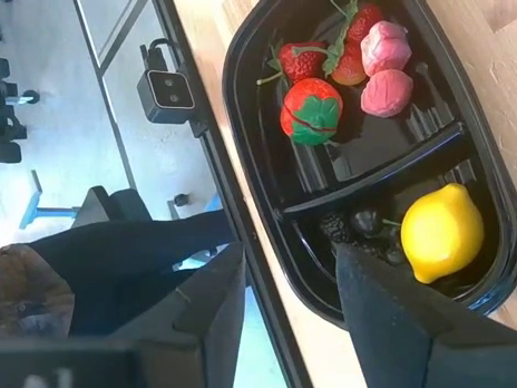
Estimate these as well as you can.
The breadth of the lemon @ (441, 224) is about 46 millimetres.
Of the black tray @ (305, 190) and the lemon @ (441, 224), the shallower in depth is the lemon.
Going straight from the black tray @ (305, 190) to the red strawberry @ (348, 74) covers 91 millimetres.
